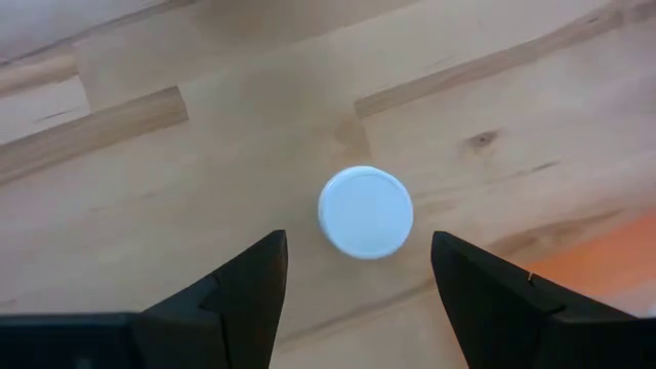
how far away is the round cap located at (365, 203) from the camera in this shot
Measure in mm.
130
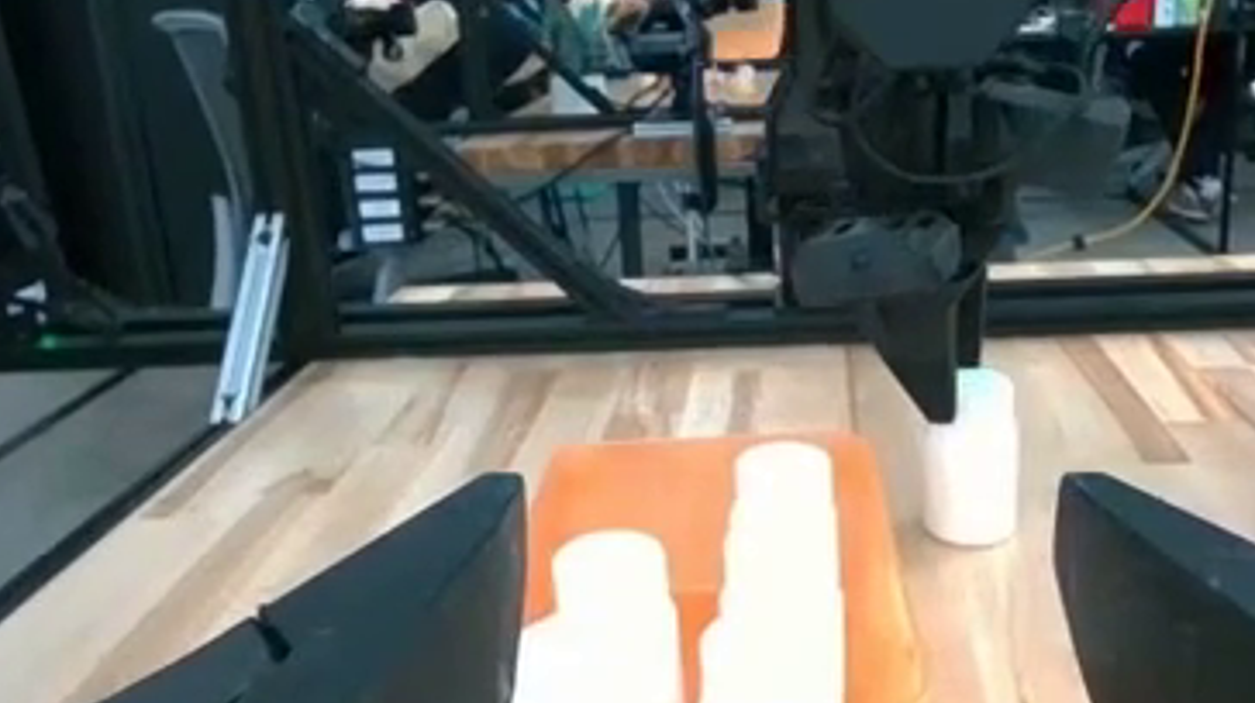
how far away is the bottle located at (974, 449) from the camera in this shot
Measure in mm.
482
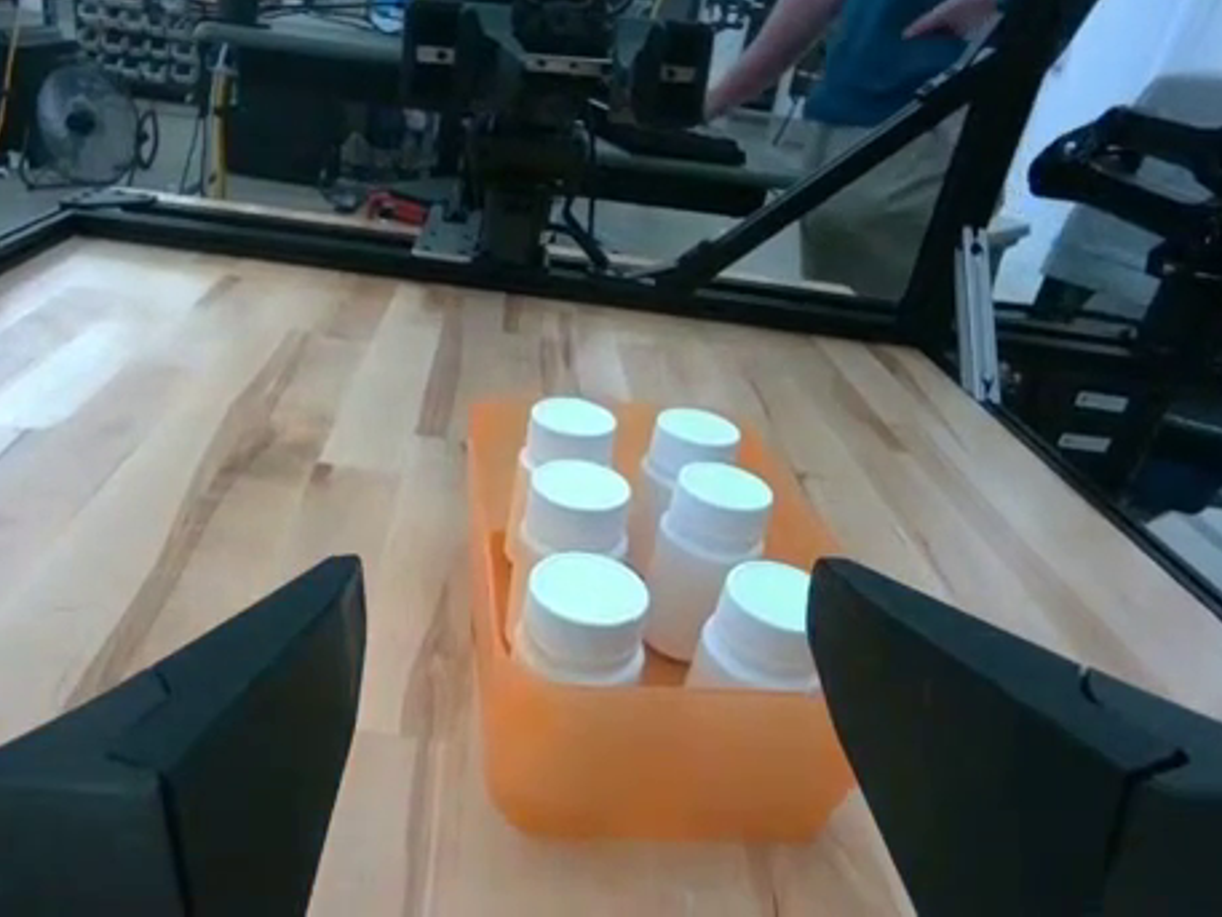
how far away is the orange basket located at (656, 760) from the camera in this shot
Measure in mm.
256
